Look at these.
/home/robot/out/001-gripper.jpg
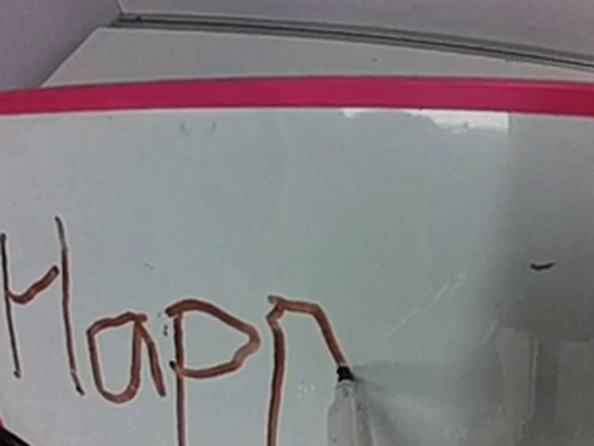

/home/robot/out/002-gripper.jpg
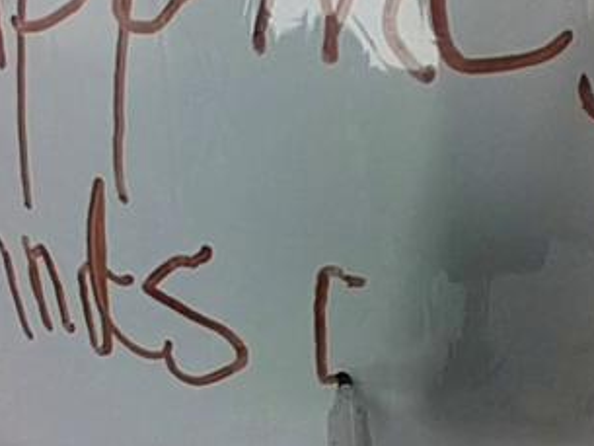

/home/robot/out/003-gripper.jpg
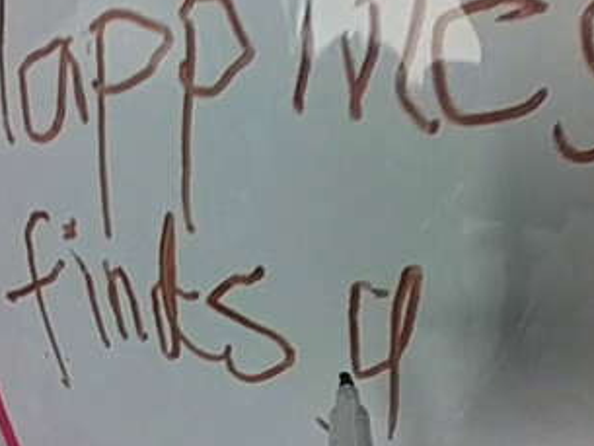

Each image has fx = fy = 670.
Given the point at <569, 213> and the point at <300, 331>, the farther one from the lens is the point at <300, 331>.
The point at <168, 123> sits 175 mm from the camera.
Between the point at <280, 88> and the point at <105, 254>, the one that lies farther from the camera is the point at <105, 254>.
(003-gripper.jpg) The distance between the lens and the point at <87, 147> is 186 mm.
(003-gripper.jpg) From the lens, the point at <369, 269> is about 172 mm away.
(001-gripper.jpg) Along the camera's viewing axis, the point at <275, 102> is 132 mm out.
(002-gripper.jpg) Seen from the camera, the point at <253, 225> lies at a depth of 142 mm.
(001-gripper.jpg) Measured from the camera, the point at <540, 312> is 125 mm away.
